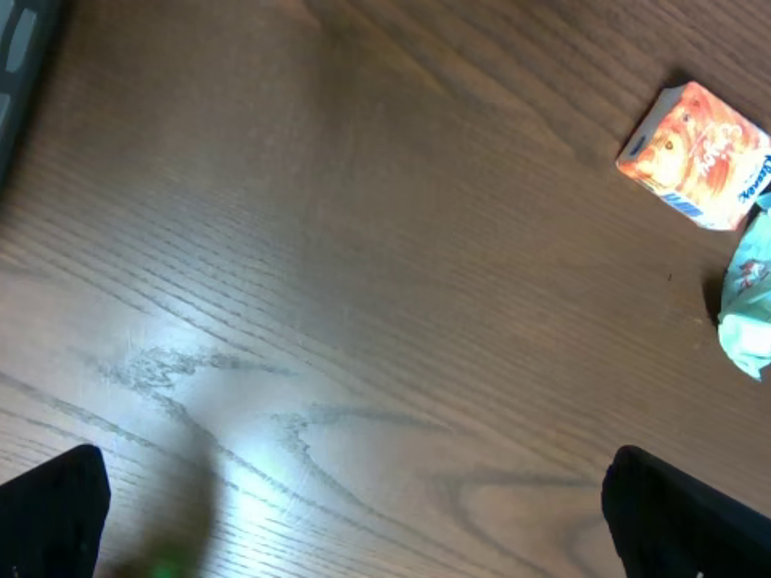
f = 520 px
**Question:** I'm curious how wide the orange box is. (in inches) Digits only.
**Answer:** 3.0

**Question:** How far off is the orange box from whoever took this picture, in inches? Digits only.
**Answer:** 11.0

